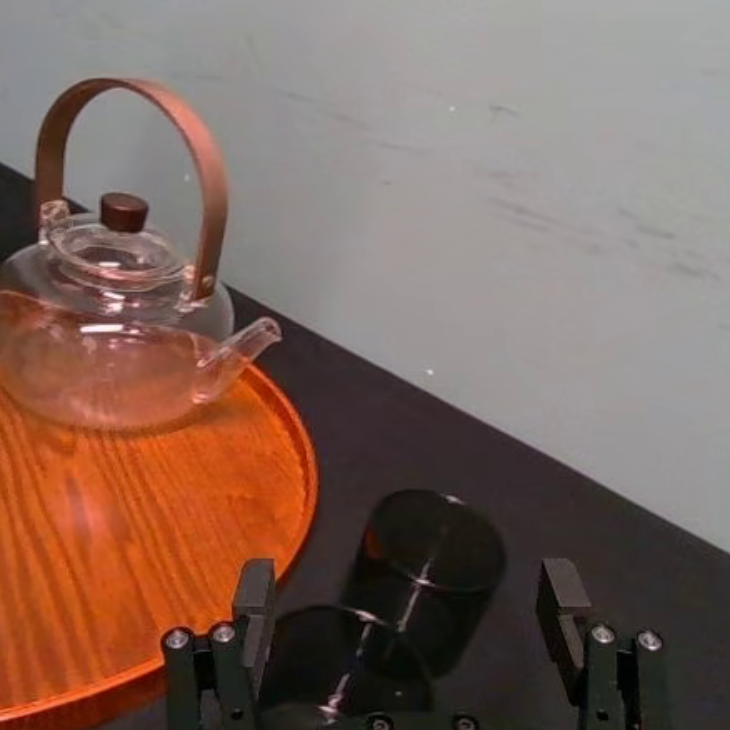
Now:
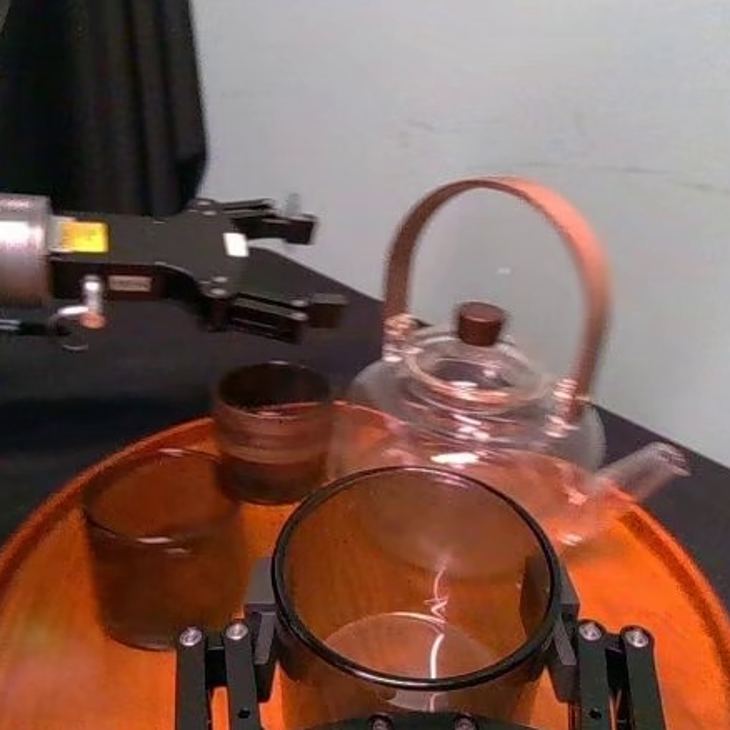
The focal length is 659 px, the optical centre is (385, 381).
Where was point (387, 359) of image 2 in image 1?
[41, 242]
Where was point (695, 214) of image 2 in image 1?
[339, 142]
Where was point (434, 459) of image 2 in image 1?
[80, 331]
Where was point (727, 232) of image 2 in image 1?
[361, 160]
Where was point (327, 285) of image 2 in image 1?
[8, 175]
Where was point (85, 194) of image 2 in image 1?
out of view
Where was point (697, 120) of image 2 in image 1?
[341, 61]
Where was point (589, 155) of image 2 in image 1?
[258, 77]
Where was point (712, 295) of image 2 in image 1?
[350, 213]
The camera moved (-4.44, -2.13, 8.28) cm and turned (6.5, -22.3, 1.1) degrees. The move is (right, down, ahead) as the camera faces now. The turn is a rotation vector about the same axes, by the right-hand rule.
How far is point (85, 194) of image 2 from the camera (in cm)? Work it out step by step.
Same point in image 1: out of view, so can't triangulate
Estimated depth: about 97.2 cm
